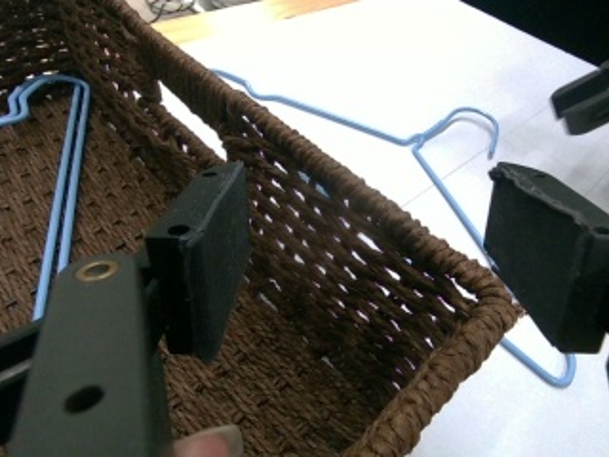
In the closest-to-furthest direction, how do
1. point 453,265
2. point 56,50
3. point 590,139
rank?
1. point 453,265
2. point 56,50
3. point 590,139

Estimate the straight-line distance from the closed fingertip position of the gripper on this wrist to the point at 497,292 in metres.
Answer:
0.051

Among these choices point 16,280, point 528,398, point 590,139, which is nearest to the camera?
point 528,398

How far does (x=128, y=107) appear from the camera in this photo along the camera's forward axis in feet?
0.930

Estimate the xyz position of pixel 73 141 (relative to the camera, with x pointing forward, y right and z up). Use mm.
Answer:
(320, -169, 64)

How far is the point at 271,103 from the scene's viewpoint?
15.32 inches

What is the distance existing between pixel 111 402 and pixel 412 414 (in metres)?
0.069

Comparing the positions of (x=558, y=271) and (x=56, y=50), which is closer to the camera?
(x=558, y=271)

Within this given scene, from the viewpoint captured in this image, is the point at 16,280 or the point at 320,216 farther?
the point at 16,280

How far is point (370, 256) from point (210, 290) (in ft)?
0.289

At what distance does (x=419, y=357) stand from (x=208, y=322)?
10.3cm

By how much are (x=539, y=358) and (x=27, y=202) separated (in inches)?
13.31

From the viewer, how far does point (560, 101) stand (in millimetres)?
310

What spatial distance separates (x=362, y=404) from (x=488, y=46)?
1.619ft

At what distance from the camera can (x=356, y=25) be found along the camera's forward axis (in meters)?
0.514

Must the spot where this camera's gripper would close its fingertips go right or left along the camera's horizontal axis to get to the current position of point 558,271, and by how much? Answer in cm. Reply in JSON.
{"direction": "right", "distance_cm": 3.8}

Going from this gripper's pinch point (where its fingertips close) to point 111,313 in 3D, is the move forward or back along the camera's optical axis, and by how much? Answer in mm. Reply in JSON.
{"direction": "back", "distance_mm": 40}

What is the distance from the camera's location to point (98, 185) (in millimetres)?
296

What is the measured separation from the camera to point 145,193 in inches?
11.63

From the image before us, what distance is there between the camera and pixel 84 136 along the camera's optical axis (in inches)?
12.70

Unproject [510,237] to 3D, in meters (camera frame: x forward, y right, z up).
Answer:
(0.099, 0.052, -0.002)

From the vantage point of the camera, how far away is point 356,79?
43.0 centimetres

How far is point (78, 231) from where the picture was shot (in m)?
0.271

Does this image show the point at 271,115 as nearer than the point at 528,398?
Yes

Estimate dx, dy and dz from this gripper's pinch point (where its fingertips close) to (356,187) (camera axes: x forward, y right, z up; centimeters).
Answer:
(4.5, 0.5, 1.0)

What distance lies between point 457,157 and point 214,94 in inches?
9.48

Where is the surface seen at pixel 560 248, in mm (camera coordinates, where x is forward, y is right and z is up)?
(80, 53, -4)
